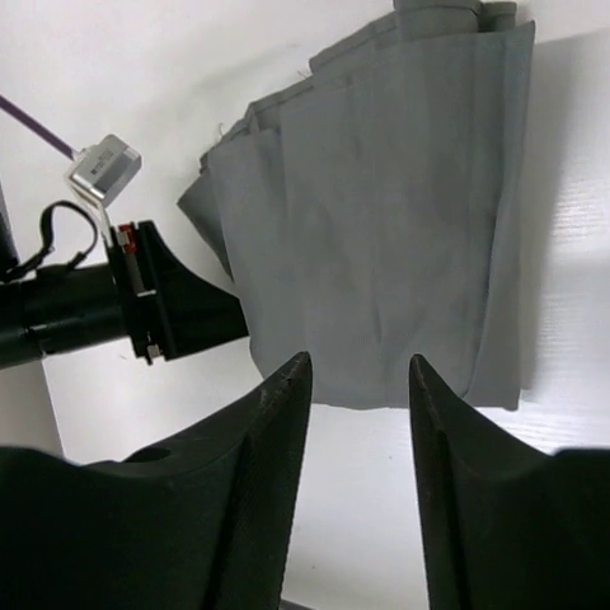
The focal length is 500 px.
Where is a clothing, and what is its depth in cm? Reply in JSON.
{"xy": [380, 216], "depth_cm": 29.6}
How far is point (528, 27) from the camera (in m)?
0.248
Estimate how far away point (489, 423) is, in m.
0.094
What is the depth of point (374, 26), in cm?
28.4
